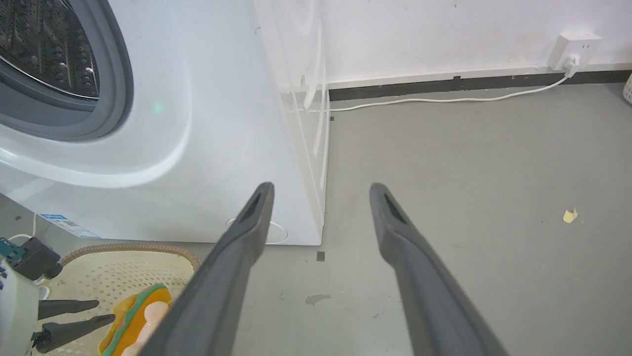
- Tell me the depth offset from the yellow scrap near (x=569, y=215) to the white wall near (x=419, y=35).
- 17.6 centimeters
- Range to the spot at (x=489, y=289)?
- 41.1 centimeters
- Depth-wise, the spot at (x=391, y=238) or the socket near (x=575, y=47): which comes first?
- the spot at (x=391, y=238)
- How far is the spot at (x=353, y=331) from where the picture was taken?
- 40.6 centimeters
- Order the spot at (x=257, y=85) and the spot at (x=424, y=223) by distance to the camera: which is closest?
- the spot at (x=257, y=85)
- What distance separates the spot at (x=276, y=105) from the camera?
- 23.1 centimeters
